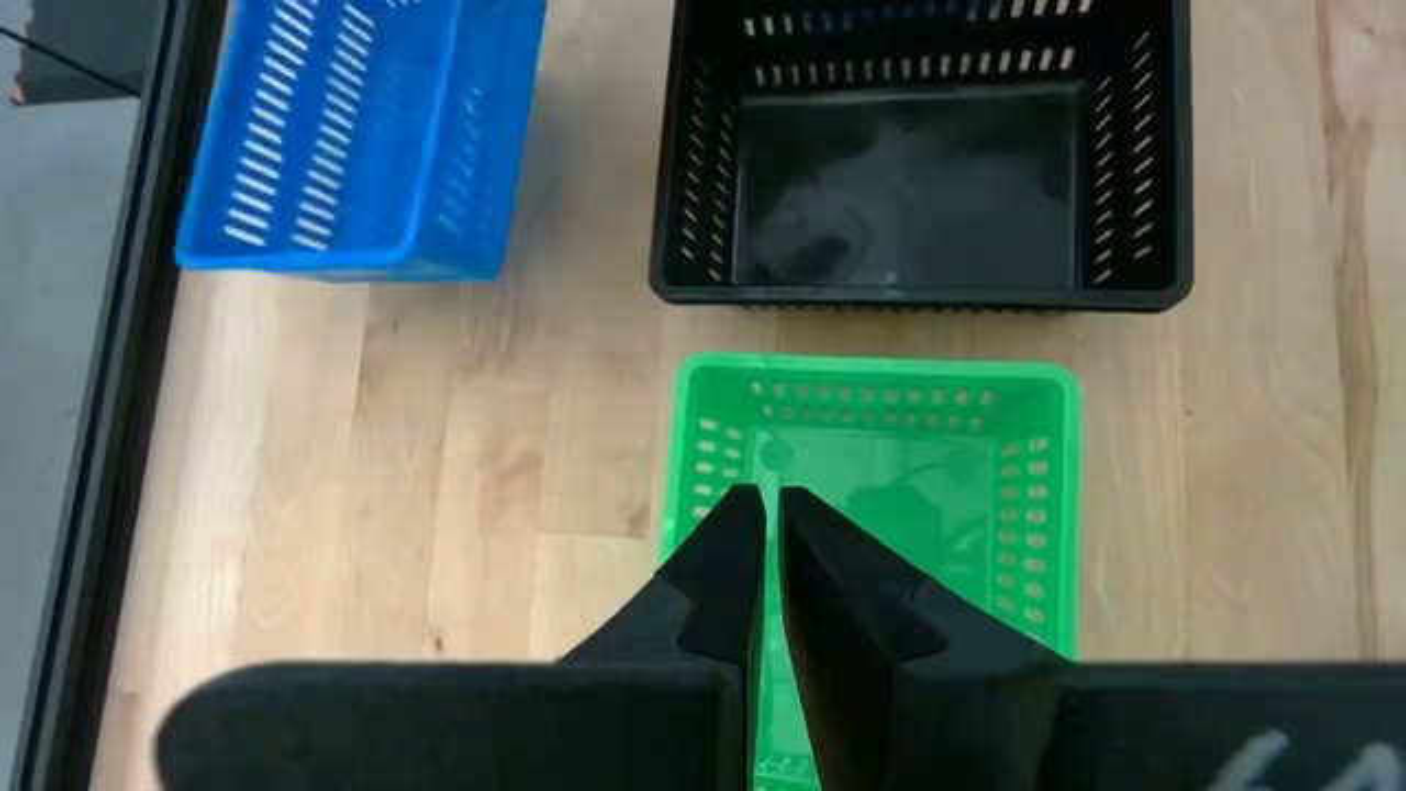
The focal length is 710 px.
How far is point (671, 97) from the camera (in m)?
0.230
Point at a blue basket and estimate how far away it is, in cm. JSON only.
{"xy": [354, 185], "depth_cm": 29.6}
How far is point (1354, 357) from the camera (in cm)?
22.6
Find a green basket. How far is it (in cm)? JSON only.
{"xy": [930, 442], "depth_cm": 24.8}
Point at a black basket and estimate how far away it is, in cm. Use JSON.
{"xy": [925, 157], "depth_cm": 26.4}
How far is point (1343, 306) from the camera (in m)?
0.230
